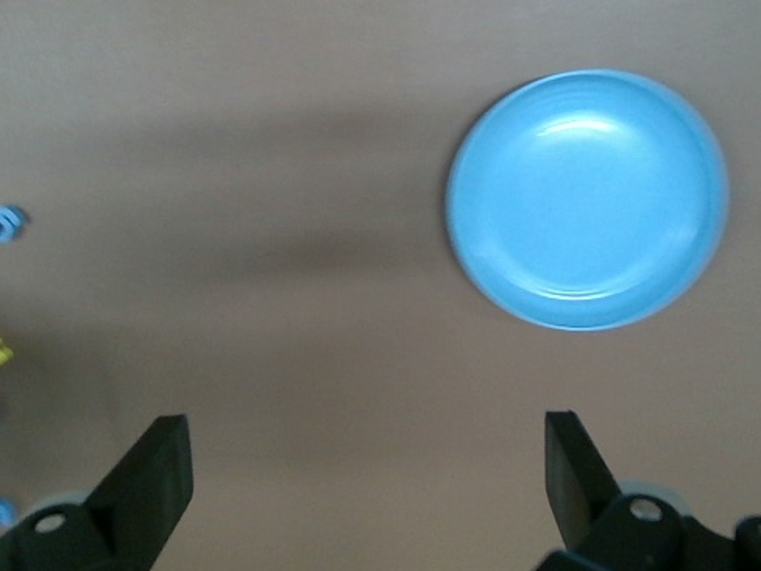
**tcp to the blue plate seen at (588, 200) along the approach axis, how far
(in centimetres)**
That'd be 30.0 cm.

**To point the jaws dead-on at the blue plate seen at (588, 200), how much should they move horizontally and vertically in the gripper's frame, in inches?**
Move the gripper 5.9 in right and 1.0 in up.

